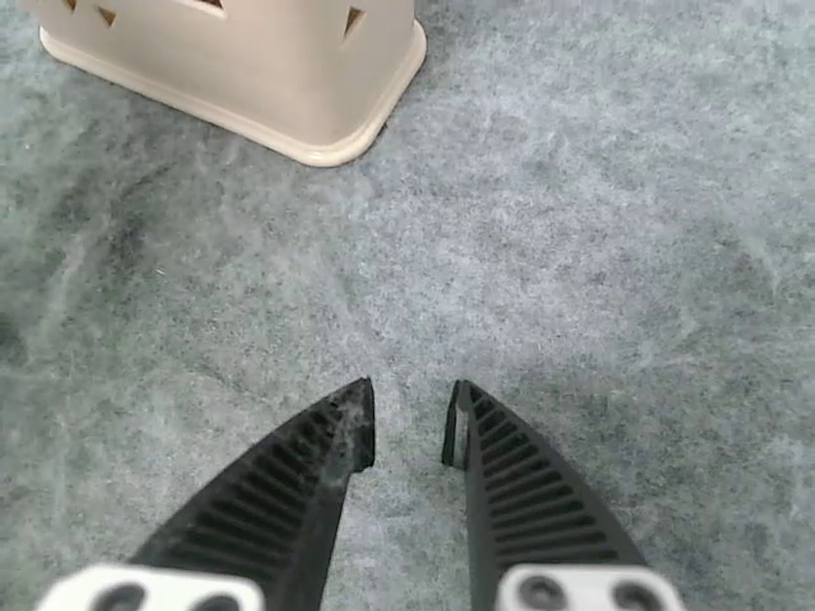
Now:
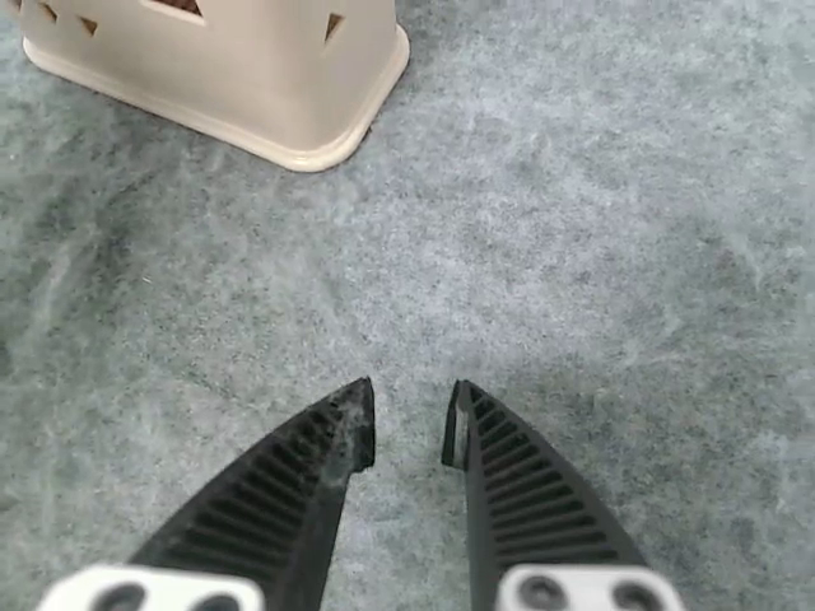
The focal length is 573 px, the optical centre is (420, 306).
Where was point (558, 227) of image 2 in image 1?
[573, 226]
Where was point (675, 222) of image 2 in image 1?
[692, 224]
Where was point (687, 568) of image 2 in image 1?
[699, 572]
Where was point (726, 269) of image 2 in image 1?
[743, 272]
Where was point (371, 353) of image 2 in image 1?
[383, 349]
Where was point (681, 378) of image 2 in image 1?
[696, 381]
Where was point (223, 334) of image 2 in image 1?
[236, 327]
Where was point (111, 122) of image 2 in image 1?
[127, 114]
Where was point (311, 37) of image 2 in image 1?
[330, 32]
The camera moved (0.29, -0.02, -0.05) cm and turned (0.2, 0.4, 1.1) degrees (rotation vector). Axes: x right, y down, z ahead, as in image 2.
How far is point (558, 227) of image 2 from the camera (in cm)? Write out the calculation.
Same point in image 1: (573, 226)
Lens distortion: small
Corrected for the turn = (573, 226) rotated by (-0.2, -0.4, -1.1) degrees = (567, 225)
Parallax in x = 567 - 558 = 9 px, too small to triangulate
Estimated depth: about 18.6 cm
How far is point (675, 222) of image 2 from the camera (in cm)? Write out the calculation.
Same point in image 1: (692, 224)
Lens distortion: small
Corrected for the turn = (692, 224) rotated by (-0.2, -0.4, -1.1) degrees = (685, 221)
Parallax in x = 685 - 675 = 10 px
Pixels from centre = 685 - 420 = 265 px
Depth = (focal length * move right - pixels from centre * move ahead) / parallax = (573 * 0.29 - 265 * (-0.05)) / 10 = (166.17 - (-13.25)) / 10 = 179.42 / 10 = 17.9 cm
